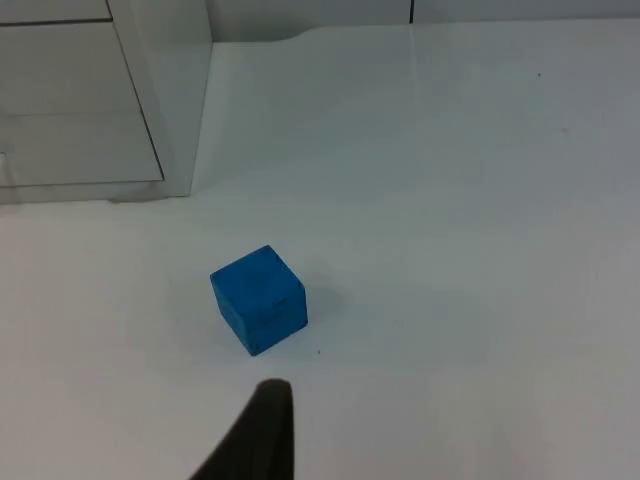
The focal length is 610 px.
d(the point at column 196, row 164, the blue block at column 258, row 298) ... 8.5 inches
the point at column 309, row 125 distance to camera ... 24.0 inches
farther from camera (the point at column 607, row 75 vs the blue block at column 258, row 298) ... the point at column 607, row 75
